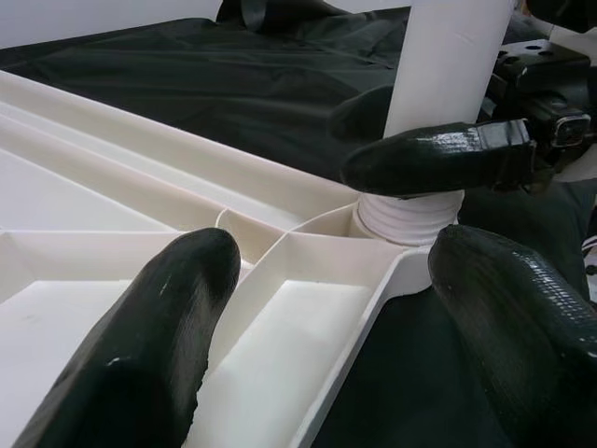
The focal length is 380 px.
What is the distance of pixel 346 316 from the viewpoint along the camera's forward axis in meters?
0.163

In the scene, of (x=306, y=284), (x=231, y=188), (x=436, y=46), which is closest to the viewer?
(x=436, y=46)

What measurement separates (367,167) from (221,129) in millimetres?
207

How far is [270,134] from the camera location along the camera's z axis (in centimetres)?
32.1

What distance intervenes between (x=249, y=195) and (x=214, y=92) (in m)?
0.195

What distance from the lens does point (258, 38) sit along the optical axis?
54.3 centimetres

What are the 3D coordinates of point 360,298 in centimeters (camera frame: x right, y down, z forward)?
(2.7, 3.5, 17.1)

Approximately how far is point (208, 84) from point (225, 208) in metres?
0.259

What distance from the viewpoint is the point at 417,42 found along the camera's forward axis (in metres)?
0.139

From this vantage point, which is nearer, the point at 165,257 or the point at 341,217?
the point at 165,257

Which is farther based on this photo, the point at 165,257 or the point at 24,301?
the point at 24,301

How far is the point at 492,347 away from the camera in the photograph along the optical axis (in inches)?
2.84

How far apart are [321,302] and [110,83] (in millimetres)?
333

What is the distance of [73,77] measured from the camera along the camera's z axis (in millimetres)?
379

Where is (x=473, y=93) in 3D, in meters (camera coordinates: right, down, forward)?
(0.065, -0.048, 0.142)

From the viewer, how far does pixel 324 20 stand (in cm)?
57.5

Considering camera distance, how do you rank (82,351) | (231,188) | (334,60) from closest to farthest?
1. (82,351)
2. (231,188)
3. (334,60)

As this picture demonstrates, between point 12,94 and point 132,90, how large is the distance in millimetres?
101

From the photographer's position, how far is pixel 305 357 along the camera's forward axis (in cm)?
14.8

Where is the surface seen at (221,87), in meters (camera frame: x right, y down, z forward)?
(-0.083, -0.138, 0.391)

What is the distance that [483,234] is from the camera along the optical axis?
0.280 feet

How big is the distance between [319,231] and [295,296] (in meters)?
0.033

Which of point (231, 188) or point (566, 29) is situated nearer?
point (566, 29)
